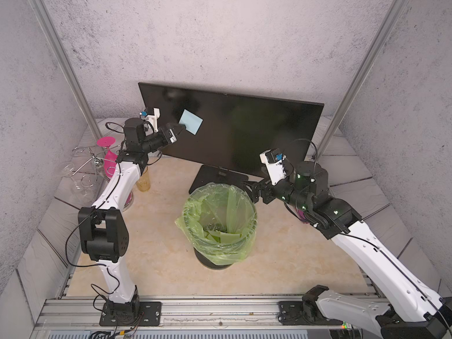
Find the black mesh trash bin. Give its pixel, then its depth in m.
(200, 261), 0.858 m
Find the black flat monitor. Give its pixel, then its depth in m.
(227, 134), 1.085 m
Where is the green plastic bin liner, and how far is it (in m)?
(219, 221), 0.876 m
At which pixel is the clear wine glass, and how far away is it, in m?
(65, 170), 0.808 m
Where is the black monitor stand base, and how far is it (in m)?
(207, 174), 1.140 m
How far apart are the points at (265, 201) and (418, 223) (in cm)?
51.6
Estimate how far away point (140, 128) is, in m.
0.66
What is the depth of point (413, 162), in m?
0.70
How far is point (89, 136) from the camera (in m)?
1.09
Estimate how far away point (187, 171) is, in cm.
116.4
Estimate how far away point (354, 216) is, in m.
0.47
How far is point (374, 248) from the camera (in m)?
0.43
